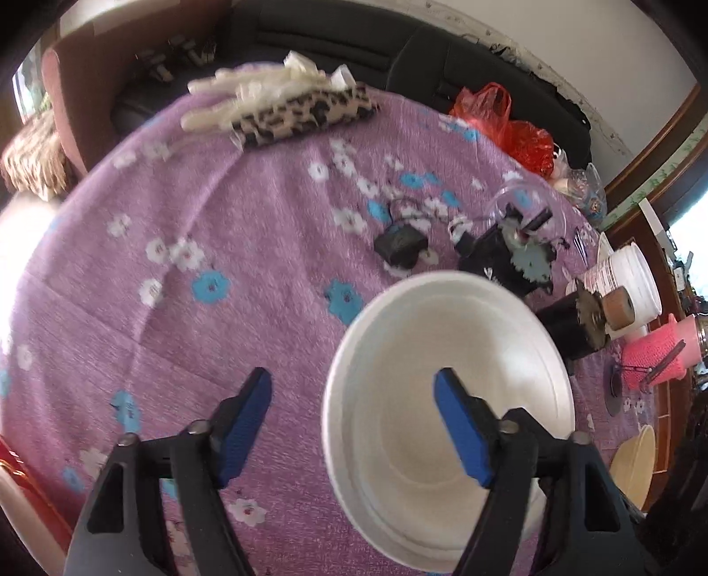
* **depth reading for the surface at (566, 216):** 307 mm
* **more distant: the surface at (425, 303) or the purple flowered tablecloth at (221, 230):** The purple flowered tablecloth at (221, 230)
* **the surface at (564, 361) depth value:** 182 mm
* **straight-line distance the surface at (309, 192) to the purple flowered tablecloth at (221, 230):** 72 mm
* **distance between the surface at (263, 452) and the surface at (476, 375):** 136 mm
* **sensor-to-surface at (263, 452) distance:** 121 mm
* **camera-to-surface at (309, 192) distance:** 195 mm
